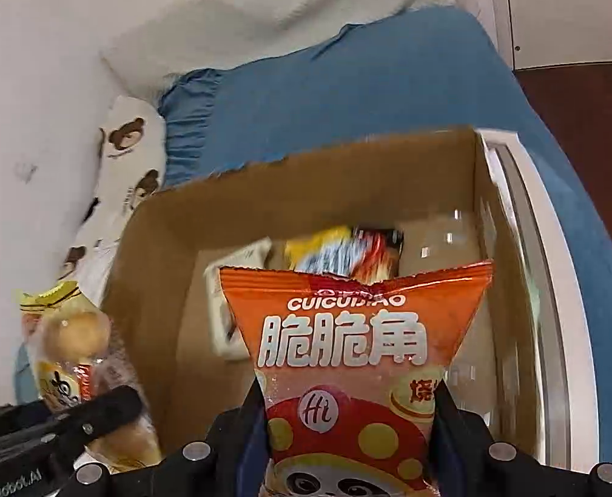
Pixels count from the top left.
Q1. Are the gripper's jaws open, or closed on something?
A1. The jaws appear to be closed on the sides of a snack bag.

Q2. Compared with the spot at pixel (400, 490), is the spot at pixel (359, 233) farther from the camera? Write 1 for yes and 0 for no.
A2. 1

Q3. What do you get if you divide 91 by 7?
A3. 91 divided by 7 is 13.

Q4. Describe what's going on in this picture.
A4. A black gripper is holding an orange and red snack bag with a cartoon face over an open cardboard box. Inside the box are a few packages, and a clear-wrapped package with round tan food sits at the left. The box rests on blue fabric, with white cloth printed with brown bears beside it.

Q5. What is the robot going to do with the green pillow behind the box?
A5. The fabric behind the box is blue, not green.

